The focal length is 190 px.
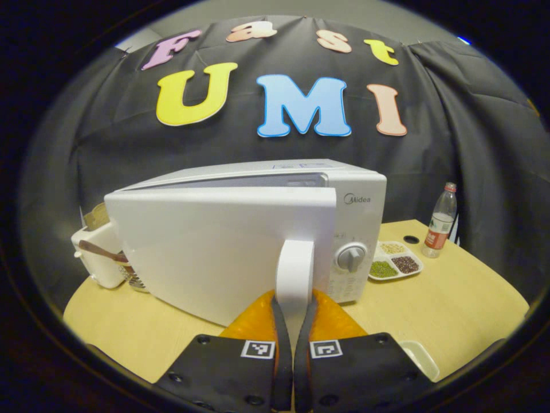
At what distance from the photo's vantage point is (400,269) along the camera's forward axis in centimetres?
34.1

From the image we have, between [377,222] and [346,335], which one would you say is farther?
[377,222]

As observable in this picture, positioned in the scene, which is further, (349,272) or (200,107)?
(200,107)

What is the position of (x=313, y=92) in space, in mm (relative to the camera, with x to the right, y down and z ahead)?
(138, -522, 588)

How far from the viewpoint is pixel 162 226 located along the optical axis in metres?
0.151

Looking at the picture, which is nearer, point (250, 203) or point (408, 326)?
point (250, 203)

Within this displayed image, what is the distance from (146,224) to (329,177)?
0.205m

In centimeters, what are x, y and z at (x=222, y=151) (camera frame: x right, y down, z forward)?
(-19.5, -22.5, 61.7)

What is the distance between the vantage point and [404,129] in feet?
2.006

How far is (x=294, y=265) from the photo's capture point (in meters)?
0.108

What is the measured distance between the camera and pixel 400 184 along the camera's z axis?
65.7 centimetres

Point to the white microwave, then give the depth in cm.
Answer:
(353, 198), 19.8 cm

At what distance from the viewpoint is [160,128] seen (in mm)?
544

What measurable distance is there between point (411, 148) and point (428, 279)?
2.138ft

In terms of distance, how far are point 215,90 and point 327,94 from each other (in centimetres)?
45.0

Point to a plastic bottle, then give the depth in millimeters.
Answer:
[440,221], 320 millimeters

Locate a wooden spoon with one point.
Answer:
(93, 249)

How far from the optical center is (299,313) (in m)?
0.103

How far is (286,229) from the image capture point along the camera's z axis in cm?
12.4

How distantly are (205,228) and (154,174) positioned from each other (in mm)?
620
